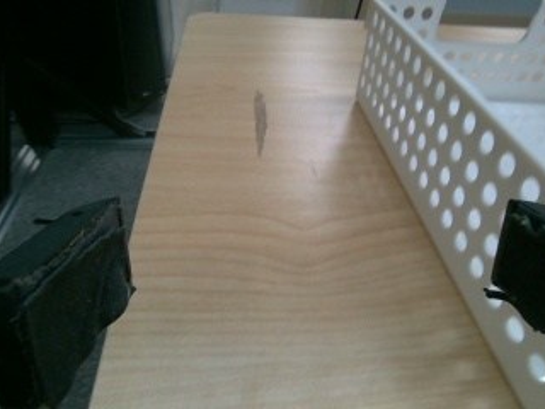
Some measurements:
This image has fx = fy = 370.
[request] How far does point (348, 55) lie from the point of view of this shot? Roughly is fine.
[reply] 38 cm from the camera.
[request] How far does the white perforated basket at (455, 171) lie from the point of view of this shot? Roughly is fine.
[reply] 17 cm from the camera.
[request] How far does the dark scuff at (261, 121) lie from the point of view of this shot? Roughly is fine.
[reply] 28 cm from the camera.
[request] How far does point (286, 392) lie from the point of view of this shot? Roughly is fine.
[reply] 14 cm from the camera.
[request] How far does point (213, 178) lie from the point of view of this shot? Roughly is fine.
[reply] 23 cm from the camera.
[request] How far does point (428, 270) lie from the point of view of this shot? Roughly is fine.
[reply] 19 cm from the camera.
